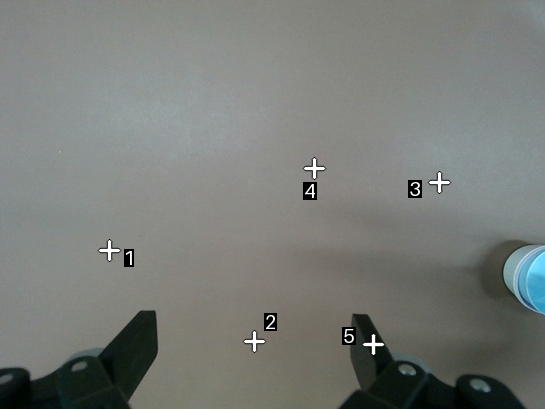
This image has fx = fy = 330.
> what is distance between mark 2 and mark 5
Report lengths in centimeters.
53.4
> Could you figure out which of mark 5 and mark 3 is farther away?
mark 3
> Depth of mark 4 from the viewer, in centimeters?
57.9
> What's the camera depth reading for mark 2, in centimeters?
61.3
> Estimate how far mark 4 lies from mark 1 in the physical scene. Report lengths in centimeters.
40.3
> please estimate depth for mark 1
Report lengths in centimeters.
60.4
